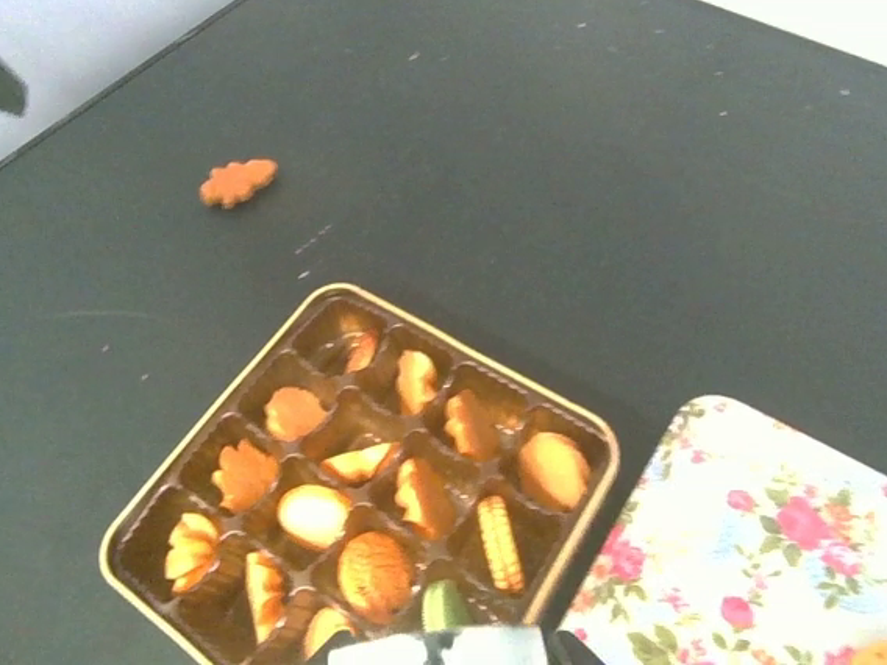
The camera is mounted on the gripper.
A person stands in front of the camera, facing it. Which of their hands, left or right, is farther from the floral tray at <778, 559>? Return JSON. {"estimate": "right"}
With columns numbered from the left edge, is the column shift that would bring the floral tray at <778, 559> to the centre negative or positive? Return JSON. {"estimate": "negative"}
